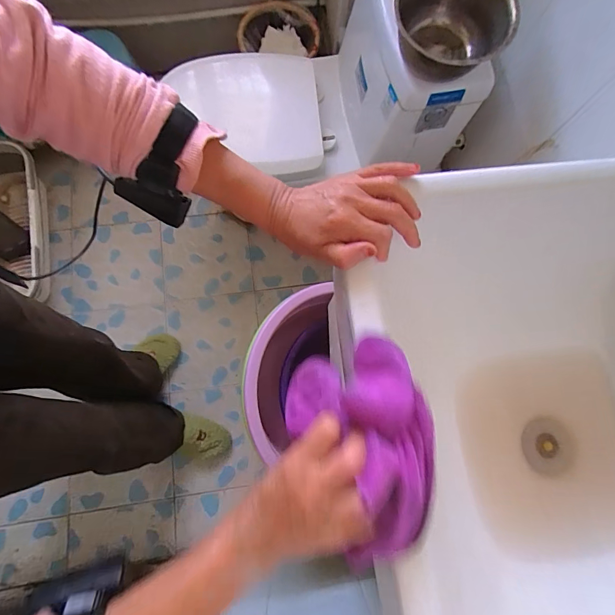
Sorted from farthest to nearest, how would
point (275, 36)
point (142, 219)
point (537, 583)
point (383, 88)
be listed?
point (142, 219) → point (275, 36) → point (383, 88) → point (537, 583)

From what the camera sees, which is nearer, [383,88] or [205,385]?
[383,88]

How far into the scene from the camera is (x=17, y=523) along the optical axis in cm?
106.4

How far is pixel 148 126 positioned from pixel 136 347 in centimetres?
99.3

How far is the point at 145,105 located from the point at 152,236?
1082mm

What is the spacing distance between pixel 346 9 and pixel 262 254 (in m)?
0.772

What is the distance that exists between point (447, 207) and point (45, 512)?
1.335 metres

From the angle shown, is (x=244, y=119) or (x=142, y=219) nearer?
(x=244, y=119)

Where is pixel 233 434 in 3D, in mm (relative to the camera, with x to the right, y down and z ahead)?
(-229, 389, 1160)

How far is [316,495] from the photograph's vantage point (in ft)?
0.934

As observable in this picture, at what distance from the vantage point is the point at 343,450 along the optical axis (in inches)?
11.34

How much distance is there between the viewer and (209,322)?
1242 millimetres

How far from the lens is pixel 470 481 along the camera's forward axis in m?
0.484

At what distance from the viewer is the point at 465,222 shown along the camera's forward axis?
40.3 cm

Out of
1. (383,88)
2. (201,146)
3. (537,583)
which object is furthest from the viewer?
(383,88)

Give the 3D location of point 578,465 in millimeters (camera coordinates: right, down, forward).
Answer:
(319, 185, 450)

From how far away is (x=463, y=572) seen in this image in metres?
0.443

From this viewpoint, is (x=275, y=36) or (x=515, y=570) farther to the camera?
(x=275, y=36)

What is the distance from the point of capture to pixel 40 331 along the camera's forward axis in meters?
0.645

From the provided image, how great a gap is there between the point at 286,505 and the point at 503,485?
0.319 metres

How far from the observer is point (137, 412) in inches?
35.55

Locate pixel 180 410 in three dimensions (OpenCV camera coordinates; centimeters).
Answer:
(-39.2, 31.4, 115.2)

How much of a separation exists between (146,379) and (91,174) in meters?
0.811
